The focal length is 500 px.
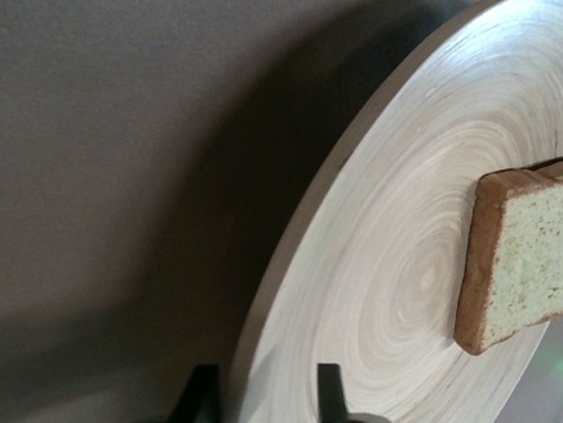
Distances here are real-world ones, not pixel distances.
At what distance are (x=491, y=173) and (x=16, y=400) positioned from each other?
0.674 ft

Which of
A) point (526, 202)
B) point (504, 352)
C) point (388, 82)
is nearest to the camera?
point (388, 82)

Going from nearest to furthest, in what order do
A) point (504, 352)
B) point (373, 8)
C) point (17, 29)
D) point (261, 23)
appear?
point (17, 29)
point (261, 23)
point (373, 8)
point (504, 352)

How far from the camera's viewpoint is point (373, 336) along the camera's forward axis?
21.8cm

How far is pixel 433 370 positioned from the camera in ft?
0.89

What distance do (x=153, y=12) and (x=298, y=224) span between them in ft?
0.23

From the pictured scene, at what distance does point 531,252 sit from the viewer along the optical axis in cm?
24.8

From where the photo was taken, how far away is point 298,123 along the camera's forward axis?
18.7 centimetres

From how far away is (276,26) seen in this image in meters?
0.17

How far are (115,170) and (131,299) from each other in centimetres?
4.5

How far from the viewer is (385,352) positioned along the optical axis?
0.23 m

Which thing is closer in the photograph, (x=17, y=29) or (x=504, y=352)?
(x=17, y=29)

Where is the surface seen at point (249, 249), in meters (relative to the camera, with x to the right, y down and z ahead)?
(-0.012, 0.014, 0.194)

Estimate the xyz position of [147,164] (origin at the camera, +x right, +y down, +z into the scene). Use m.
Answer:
(-0.040, -0.014, 0.153)

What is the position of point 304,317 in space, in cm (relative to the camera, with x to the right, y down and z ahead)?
(0.7, 3.3, 15.9)

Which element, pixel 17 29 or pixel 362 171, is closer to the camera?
pixel 17 29

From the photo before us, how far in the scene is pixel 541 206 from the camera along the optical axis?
0.774 feet

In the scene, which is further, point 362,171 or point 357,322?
point 357,322

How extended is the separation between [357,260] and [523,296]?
13.2cm

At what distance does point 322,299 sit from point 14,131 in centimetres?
10.2

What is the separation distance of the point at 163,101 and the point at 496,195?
0.15 meters

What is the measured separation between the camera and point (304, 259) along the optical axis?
0.13 meters

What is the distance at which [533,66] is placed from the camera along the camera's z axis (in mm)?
199
